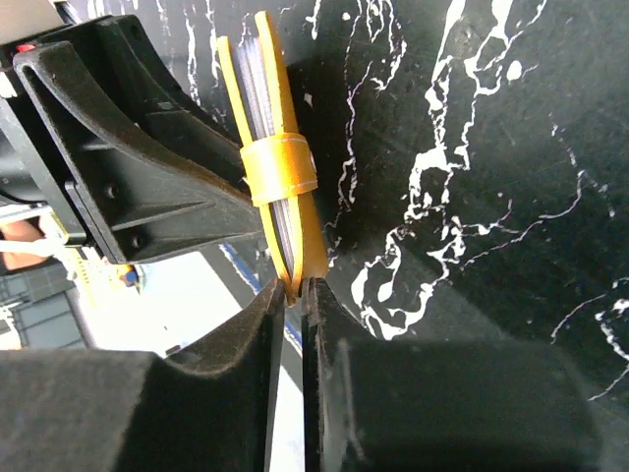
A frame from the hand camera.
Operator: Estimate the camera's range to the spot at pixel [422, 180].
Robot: 14.8 cm
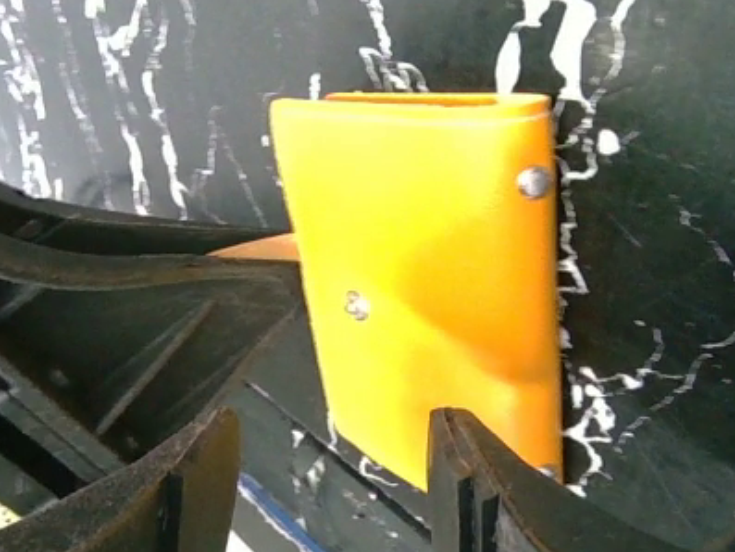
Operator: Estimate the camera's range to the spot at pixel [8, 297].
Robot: 17.0 cm
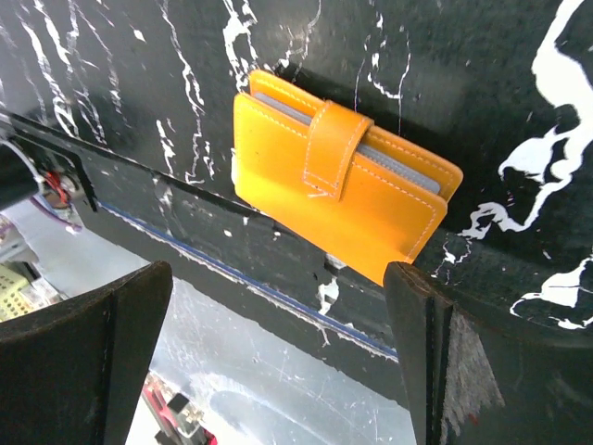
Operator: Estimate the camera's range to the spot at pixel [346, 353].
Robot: 26.8 cm
